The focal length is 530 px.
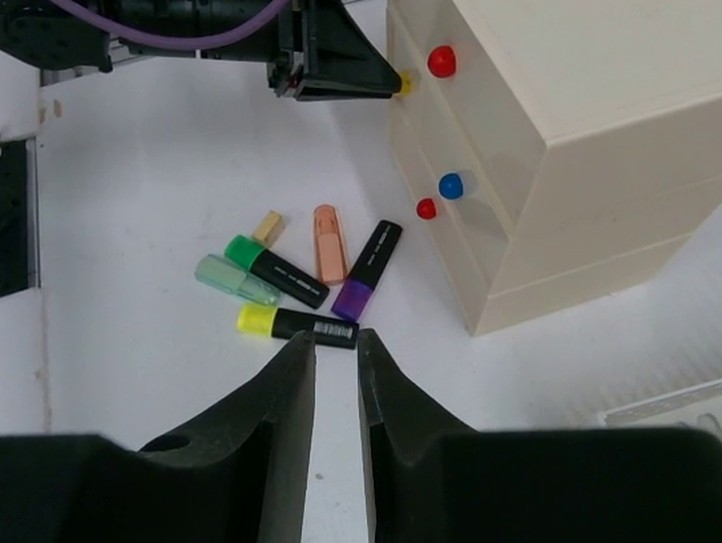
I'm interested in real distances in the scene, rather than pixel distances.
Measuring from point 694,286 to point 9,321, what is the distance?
616mm

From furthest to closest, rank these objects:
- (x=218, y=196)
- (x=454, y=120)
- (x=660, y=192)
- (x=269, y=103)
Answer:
(x=269, y=103), (x=218, y=196), (x=454, y=120), (x=660, y=192)

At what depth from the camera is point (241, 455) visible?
0.065m

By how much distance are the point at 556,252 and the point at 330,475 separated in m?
0.234

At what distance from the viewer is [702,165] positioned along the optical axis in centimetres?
30.0

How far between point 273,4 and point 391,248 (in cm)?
22.2

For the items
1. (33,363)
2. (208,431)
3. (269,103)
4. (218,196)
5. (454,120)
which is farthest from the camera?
(269,103)

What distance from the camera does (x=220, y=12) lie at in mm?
359

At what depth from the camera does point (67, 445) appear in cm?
3.3

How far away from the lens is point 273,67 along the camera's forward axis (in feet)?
1.330

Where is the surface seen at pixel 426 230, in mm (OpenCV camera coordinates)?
(62, -39, 501)

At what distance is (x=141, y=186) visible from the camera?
543 millimetres

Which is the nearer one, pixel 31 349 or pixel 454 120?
pixel 454 120

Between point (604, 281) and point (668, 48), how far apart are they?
20.3 centimetres

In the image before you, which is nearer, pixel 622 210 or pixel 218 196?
pixel 622 210

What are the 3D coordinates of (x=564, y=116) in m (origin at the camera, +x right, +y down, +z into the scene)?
(0.094, -0.072, 0.244)

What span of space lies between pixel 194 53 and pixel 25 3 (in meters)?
0.105

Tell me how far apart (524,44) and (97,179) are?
0.460 metres

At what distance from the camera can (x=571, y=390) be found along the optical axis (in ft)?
1.390

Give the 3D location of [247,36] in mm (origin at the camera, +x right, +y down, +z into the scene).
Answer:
(-80, -167, 371)

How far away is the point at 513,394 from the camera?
424 mm

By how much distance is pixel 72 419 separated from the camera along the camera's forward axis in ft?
1.406

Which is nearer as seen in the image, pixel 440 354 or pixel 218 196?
pixel 440 354
